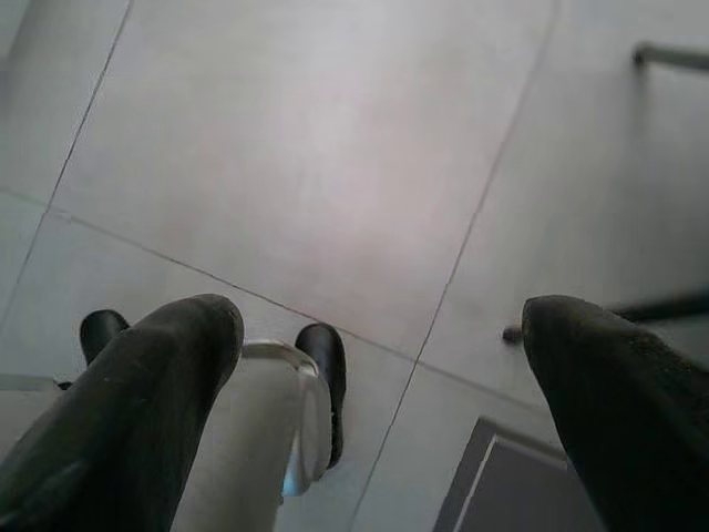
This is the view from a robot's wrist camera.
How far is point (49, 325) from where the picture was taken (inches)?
25.0 inches

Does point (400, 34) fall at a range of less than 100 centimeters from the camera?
yep

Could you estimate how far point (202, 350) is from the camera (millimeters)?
83 millimeters

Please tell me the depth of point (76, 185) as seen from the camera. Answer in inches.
24.7 inches

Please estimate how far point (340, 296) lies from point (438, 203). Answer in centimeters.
18.1 centimeters

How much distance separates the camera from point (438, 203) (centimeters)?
60.1 centimeters

